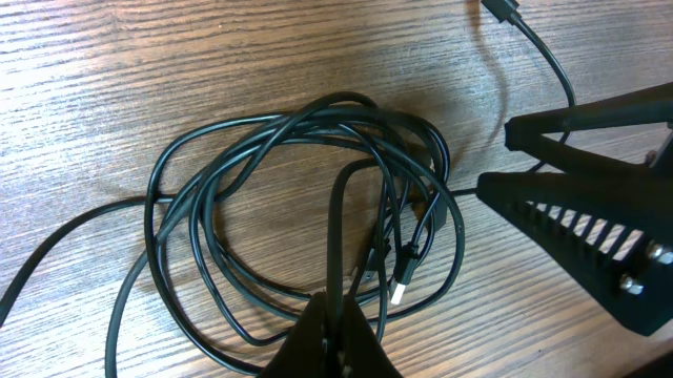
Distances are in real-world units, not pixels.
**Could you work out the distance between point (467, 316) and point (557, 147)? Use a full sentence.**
Point (467, 316) and point (557, 147) are 13.9 centimetres apart.

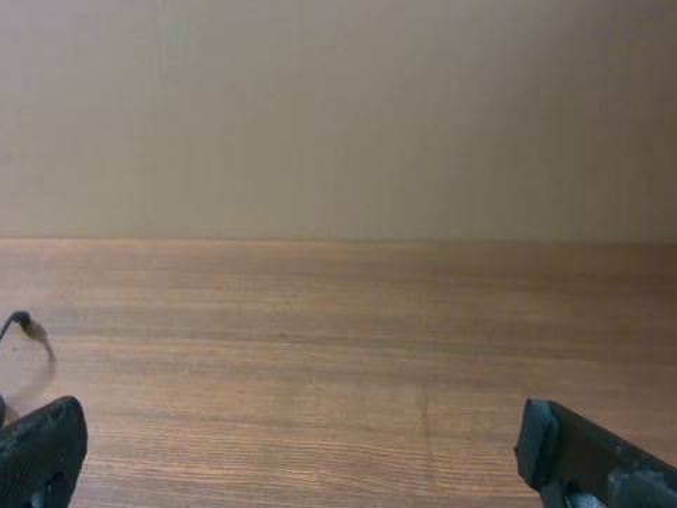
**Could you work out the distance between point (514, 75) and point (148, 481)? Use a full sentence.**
Point (514, 75) and point (148, 481) are 54.9 centimetres apart.

